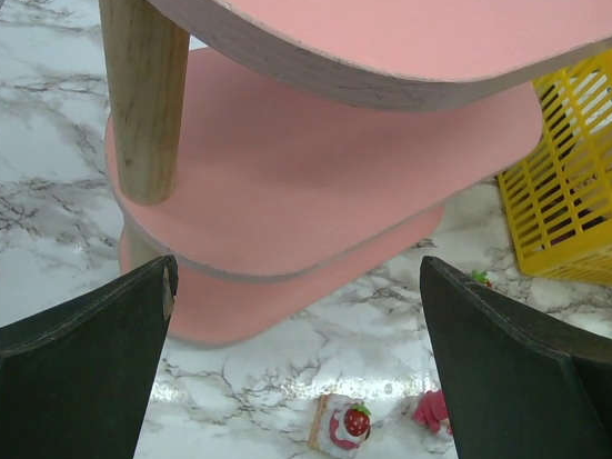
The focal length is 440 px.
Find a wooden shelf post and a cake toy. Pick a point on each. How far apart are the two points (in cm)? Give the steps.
Wooden shelf post: at (143, 96), depth ≈ 17.3 cm
Cake toy: at (340, 426), depth ≈ 36.0 cm
Offset across the image ≈ 24.1 cm
Depth offset = 36.0 − 17.3 = 18.7 cm
Straight-line distance = √(offset across the image² + depth offset²) = √(24.1² + 18.7²) = 30.5 cm
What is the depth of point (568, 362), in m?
0.063
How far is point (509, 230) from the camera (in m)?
0.601
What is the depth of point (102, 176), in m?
0.449
